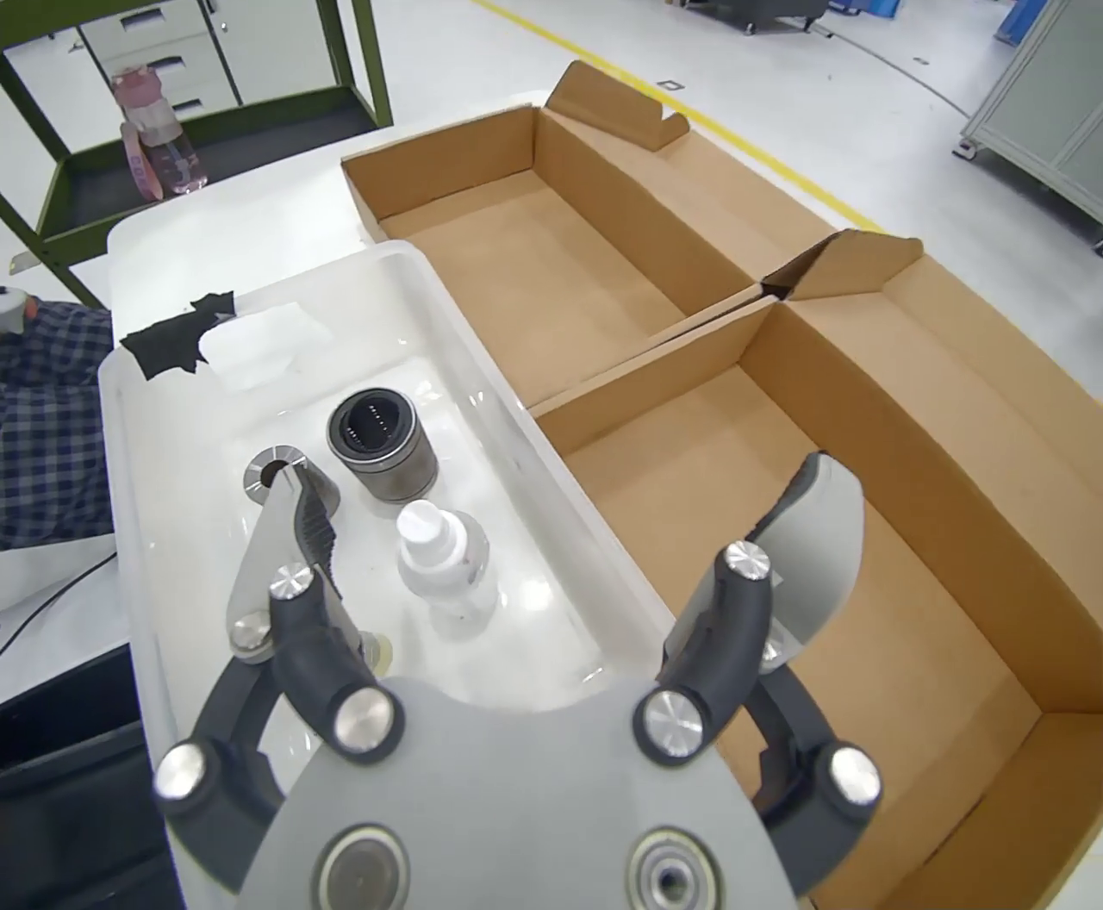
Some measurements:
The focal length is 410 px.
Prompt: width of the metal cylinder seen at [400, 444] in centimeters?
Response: I'd put it at 4.7 centimeters.

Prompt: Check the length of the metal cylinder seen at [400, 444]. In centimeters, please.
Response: around 7.7 centimeters

